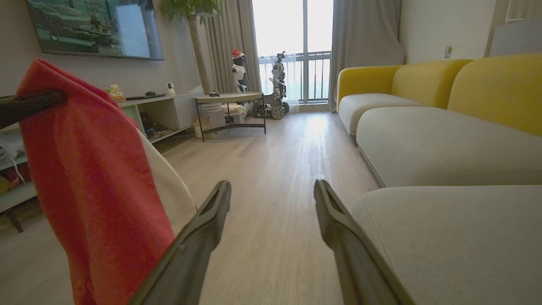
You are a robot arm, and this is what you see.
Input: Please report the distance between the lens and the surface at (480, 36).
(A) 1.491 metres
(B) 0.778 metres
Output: A
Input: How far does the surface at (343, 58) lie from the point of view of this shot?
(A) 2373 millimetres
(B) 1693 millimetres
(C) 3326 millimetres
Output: C
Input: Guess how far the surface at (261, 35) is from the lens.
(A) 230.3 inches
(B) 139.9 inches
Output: B
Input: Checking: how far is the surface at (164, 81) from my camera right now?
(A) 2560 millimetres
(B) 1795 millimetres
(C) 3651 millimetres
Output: A
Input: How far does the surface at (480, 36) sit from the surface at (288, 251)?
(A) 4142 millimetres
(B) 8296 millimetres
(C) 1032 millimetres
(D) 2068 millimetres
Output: D
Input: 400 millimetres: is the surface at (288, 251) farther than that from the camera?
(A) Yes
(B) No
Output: A
